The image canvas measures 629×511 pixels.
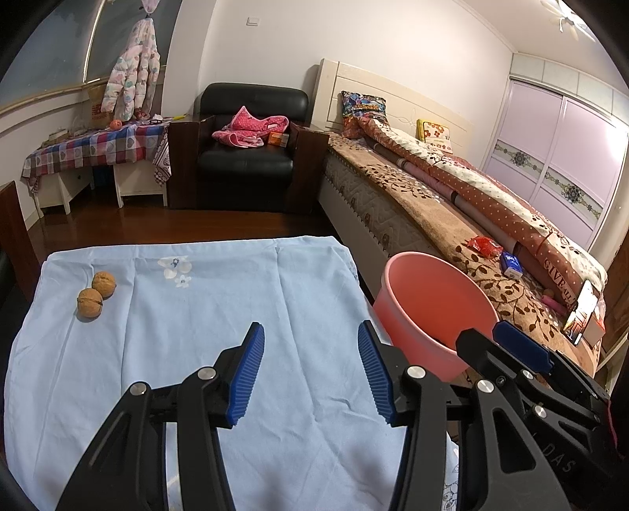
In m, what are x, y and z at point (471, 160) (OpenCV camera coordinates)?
(1.879, -1.265, 2.214)

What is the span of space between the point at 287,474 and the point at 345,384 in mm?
112

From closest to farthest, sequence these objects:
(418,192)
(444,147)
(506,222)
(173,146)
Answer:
(506,222) → (418,192) → (173,146) → (444,147)

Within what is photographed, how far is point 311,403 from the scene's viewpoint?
209 millimetres

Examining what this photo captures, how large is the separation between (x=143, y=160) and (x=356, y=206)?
1232mm

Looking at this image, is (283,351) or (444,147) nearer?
(283,351)

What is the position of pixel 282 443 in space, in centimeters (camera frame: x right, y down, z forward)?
(-2.6, 15.5, 17.1)

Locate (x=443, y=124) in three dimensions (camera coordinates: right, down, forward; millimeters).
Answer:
(1287, -1411, 1832)

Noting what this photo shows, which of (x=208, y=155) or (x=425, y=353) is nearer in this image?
(x=425, y=353)

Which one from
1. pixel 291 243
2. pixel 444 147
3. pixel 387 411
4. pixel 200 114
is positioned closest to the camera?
pixel 387 411

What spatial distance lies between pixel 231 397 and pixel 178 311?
226mm

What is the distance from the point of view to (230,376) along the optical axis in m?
0.075

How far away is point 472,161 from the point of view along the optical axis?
7.328ft

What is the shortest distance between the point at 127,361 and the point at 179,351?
6.2 centimetres

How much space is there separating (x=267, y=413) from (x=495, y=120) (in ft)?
11.188

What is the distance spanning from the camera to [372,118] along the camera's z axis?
1.521 meters

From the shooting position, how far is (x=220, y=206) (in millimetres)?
1346

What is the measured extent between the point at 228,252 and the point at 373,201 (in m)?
0.714

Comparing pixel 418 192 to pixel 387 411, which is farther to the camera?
pixel 418 192

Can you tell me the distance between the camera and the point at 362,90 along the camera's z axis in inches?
60.27

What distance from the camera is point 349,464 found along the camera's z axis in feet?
0.532

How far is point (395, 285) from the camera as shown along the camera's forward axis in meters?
0.399

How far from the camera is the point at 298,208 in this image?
146.7 centimetres
